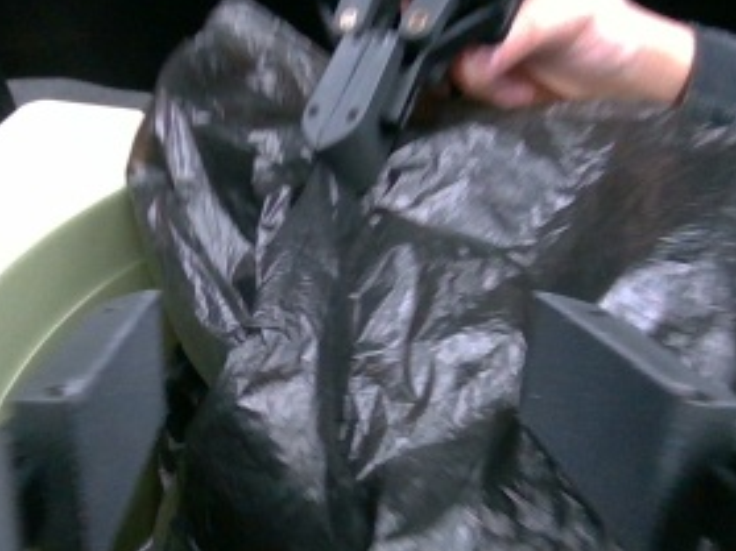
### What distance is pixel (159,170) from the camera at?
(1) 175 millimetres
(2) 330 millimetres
(1)

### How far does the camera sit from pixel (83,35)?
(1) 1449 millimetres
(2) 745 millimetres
(1)

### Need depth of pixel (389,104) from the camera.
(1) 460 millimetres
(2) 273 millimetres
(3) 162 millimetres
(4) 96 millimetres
(3)

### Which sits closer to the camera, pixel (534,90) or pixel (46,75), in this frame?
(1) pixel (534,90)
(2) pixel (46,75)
(1)

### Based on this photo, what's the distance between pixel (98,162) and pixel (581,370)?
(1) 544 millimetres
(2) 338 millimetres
(1)

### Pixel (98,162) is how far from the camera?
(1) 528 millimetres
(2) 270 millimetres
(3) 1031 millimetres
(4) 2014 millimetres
(1)

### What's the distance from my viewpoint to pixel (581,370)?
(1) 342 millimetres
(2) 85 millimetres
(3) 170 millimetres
(2)

